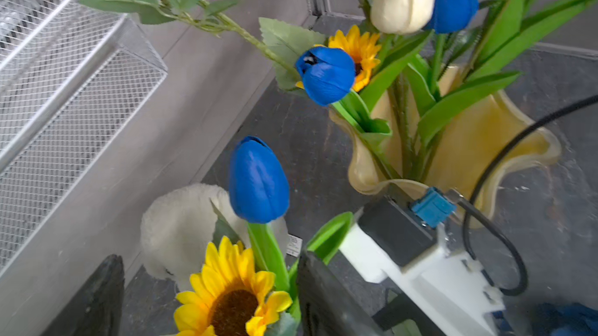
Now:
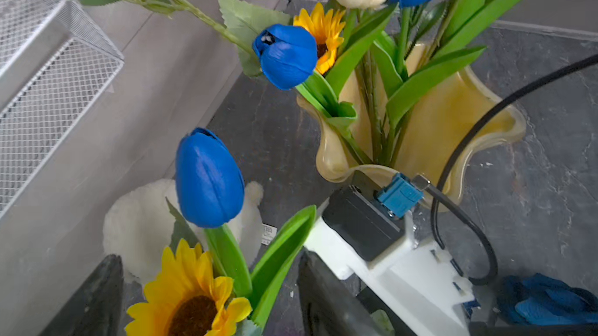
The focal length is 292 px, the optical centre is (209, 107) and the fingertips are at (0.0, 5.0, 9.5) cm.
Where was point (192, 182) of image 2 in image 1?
[246, 181]
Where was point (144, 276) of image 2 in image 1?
[180, 271]
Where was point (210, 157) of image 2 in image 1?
[262, 161]
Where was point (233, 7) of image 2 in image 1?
[272, 27]
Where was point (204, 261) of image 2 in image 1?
[247, 257]
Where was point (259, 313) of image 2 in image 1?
[294, 309]
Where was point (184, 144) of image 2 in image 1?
[240, 148]
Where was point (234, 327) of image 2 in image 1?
[276, 315]
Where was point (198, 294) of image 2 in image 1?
[238, 288]
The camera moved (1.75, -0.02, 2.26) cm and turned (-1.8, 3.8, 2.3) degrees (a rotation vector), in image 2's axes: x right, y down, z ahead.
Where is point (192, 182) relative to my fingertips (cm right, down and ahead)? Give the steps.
Same point in image 1: (246, 181)
Lens distortion: small
Without the rotation = (246, 181) rotated by (1.8, -3.8, -2.3) degrees = (229, 170)
Disparity in x = 229 - 192 = 37 px
Pixels from centre = 229 - 209 = 20 px
Depth = (focal length * move right - pixels from centre * move ahead) / disparity = (292 * 1.75 - 20 * 2.26) / 37 = (511 - 45.2) / 37 = 465.8 / 37 = 12.6 cm
Right of the camera ≈ -0.7 cm
Down from the camera ≈ 3.0 cm
Offset = (right, down, depth) - fingertips = (-0.7, 3.0, 12.6) - (0.0, 5.0, 9.5) = (-0.7, -2.0, 3.1) cm
Is that point where the fingertips would close? no
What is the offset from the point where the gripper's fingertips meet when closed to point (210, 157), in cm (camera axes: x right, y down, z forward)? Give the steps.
Same point in image 1: (262, 161)
Lens distortion: small
Without the rotation = (262, 161) rotated by (1.8, -3.8, -2.3) degrees = (244, 149)
Disparity in x = 244 - 210 = 34 px
Pixels from centre = 244 - 209 = 35 px
Depth = (focal length * move right - pixels from centre * move ahead) / disparity = (292 * 1.75 - 35 * 2.26) / 34 = (511 - 79.1) / 34 = 431.9 / 34 = 12.7 cm
Right of the camera ≈ 0.1 cm
Down from the camera ≈ 2.0 cm
Offset = (right, down, depth) - fingertips = (0.1, 2.0, 12.7) - (0.0, 5.0, 9.5) = (0.1, -3.0, 3.2) cm
Is that point where the fingertips would close? no
